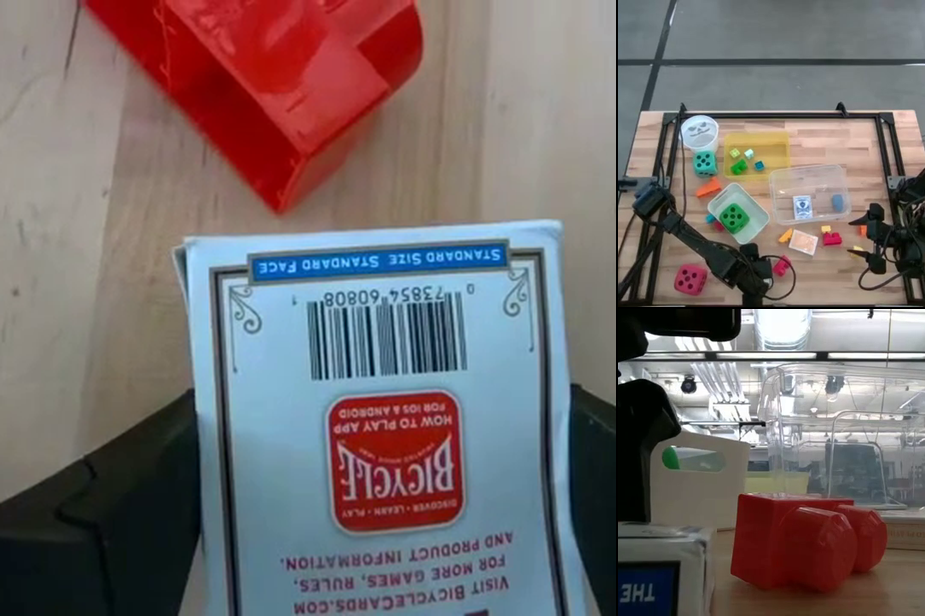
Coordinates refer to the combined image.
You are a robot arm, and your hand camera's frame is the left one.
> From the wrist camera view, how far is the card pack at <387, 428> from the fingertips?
2.5 cm
